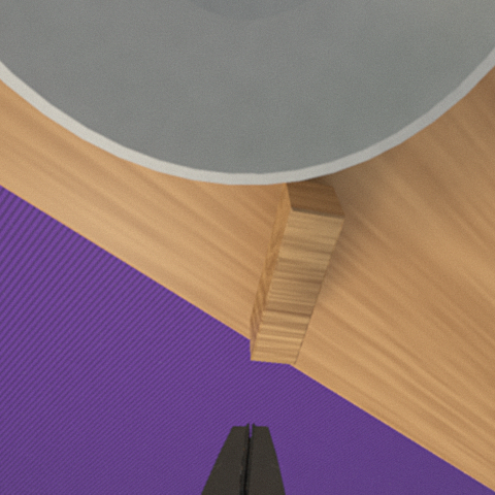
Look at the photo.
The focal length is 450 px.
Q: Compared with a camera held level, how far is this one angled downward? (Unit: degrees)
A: 58
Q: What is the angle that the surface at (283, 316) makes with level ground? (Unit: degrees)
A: 0
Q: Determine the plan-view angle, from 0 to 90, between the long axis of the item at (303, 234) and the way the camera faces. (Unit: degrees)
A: 11
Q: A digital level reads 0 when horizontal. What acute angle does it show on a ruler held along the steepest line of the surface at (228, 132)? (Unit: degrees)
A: 78
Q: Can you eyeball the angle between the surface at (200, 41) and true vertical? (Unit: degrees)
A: 39
